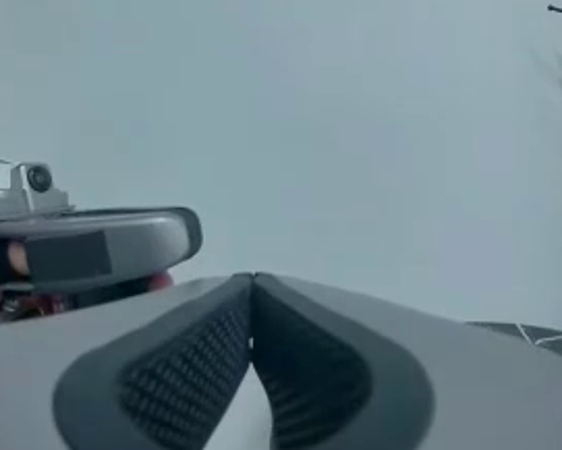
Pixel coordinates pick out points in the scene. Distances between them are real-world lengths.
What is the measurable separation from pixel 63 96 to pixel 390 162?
41.79 inches

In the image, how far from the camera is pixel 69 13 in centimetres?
74.7

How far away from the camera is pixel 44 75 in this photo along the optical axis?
773 mm

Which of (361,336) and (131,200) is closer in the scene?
(361,336)

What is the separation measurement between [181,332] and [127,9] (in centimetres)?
109.7

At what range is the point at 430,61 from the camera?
89.7cm

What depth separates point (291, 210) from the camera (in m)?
0.92

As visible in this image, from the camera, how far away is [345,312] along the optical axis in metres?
0.09

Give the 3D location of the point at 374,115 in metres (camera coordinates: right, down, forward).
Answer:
(0.294, -0.324, 0.905)

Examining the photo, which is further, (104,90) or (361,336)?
(104,90)

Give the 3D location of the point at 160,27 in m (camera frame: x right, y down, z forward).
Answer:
(-0.380, -0.600, 0.796)

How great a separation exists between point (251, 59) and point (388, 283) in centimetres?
80.6

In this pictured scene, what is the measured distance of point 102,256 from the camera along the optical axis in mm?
127

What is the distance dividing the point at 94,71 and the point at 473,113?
1.27 meters

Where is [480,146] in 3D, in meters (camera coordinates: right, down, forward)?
(0.680, -0.227, 0.958)

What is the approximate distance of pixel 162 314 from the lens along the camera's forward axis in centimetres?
8.6

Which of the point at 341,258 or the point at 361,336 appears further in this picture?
the point at 341,258

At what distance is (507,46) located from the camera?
3.000 ft

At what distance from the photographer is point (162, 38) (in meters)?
0.80

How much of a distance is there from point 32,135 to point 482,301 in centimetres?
159.2

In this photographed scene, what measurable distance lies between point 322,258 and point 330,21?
29.09 inches
